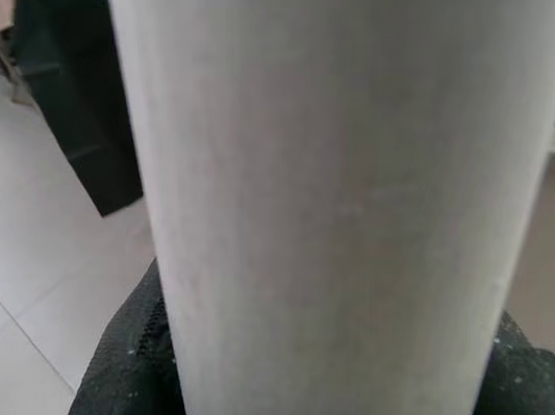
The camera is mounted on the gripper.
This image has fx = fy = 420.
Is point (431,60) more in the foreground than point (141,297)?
Yes.
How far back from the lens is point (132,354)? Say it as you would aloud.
Six centimetres.
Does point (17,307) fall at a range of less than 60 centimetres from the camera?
No.
